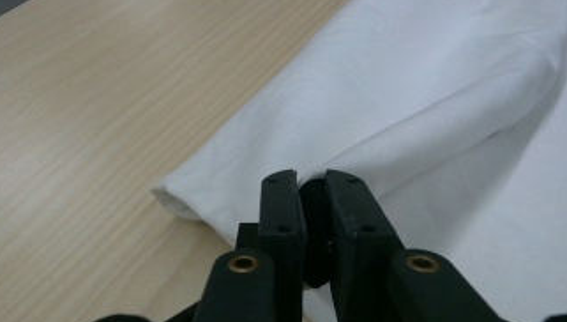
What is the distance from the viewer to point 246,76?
0.264 metres

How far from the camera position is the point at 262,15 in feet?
1.022

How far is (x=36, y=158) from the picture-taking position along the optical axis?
24.0 cm

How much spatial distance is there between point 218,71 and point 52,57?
15.2 centimetres

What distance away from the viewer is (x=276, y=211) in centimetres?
8.7

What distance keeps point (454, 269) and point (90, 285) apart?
0.559 ft

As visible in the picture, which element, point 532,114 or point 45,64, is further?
point 45,64

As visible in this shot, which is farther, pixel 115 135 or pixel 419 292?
pixel 115 135

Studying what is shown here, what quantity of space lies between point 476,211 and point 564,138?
66 millimetres

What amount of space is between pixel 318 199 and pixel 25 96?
0.275 meters

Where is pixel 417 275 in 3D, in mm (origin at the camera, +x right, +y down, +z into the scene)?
(24, 20, 67)

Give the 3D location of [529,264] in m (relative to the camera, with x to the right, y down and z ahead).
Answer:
(0.100, 0.042, 0.154)

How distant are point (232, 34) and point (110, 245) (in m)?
0.182

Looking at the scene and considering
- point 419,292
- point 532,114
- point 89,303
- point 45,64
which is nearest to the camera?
point 419,292

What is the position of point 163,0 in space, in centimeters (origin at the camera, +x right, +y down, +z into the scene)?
(-10.8, -14.4, 34.9)

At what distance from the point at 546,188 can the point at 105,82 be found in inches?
11.13

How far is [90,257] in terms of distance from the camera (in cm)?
18.9

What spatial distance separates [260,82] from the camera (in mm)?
258

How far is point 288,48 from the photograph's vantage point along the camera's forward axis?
0.912ft

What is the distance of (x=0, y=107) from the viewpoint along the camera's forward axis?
11.04 inches

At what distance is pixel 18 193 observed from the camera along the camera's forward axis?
0.223 m

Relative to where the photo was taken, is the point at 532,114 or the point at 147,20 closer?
the point at 532,114

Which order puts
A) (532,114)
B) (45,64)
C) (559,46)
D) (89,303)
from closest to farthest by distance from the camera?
(89,303) < (532,114) < (559,46) < (45,64)
